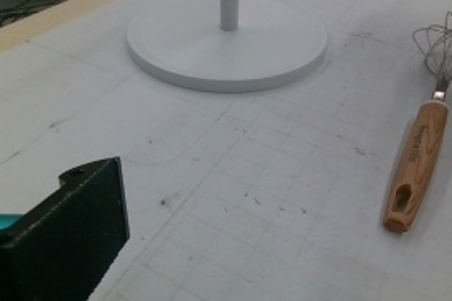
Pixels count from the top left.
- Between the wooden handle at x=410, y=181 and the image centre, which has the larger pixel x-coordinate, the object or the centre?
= the object
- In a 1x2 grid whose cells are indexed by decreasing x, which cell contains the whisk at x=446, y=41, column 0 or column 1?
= column 0
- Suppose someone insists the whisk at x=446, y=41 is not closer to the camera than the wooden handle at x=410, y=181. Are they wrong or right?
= right
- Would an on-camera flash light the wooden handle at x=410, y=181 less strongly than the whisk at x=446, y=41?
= no
